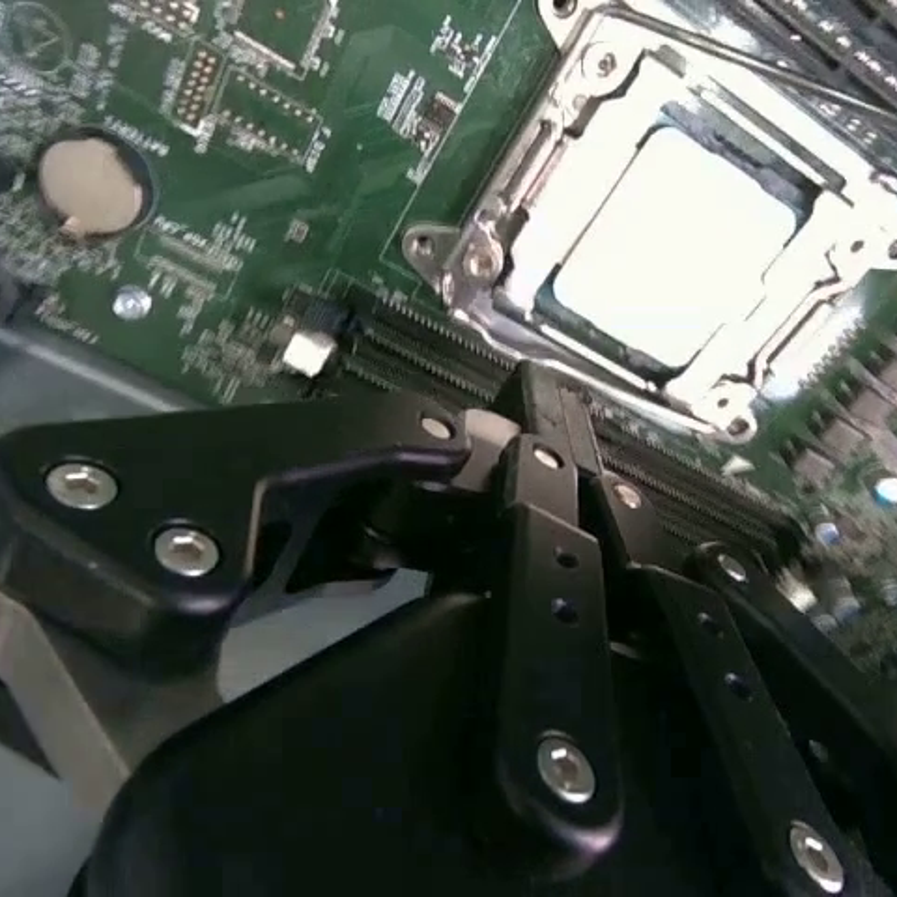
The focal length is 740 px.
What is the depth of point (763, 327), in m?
0.174
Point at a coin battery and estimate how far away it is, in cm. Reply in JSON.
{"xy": [90, 182], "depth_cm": 15.2}
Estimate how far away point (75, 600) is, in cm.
6.8
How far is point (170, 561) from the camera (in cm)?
7.0
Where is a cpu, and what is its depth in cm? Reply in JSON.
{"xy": [677, 236], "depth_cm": 16.0}
